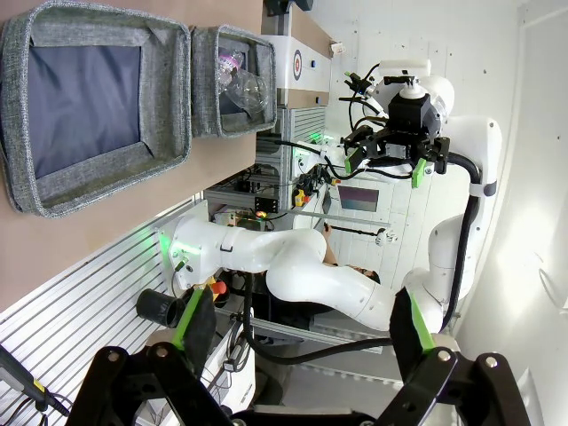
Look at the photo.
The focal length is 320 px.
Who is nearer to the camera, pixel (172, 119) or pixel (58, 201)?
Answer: pixel (58, 201)
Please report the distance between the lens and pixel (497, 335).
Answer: 237.7 cm
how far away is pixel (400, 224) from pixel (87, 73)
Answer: 342.7 cm
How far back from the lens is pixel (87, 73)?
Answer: 33.4 cm
